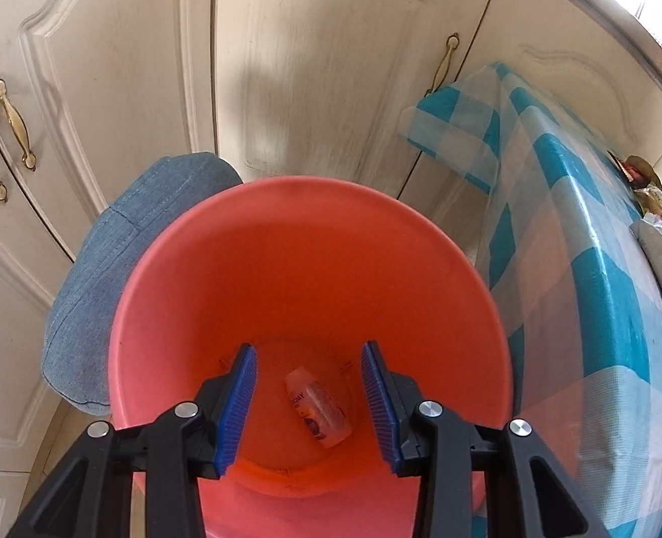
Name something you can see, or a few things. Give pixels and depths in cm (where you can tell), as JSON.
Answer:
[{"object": "round coral-pink plastic bucket", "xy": [308, 297]}, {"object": "pink bucket", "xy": [213, 266], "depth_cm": 18.7}, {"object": "small bottle", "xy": [319, 410], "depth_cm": 28.0}]

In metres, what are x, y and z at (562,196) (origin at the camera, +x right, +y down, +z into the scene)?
(0.129, -0.040, 0.133)

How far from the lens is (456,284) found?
18.6 centimetres

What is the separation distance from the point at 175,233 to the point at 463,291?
0.564ft

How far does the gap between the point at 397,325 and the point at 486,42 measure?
41.1cm

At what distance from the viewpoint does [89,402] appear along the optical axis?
0.162 metres

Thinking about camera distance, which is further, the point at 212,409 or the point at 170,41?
the point at 170,41

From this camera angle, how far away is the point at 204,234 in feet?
0.546

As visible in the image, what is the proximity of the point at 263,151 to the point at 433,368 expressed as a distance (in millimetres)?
567

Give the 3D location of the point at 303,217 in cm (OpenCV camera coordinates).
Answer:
(-1.8, -3.4, 20.3)

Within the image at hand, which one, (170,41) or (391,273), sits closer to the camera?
(391,273)

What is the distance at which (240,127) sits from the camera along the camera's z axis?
58.1 cm

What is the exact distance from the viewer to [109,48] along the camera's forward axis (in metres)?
0.238

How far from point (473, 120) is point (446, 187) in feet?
0.587

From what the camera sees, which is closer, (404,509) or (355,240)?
(404,509)

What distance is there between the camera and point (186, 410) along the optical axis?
0.232 feet

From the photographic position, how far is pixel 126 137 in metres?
0.363

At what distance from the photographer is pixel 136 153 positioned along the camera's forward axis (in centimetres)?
40.4
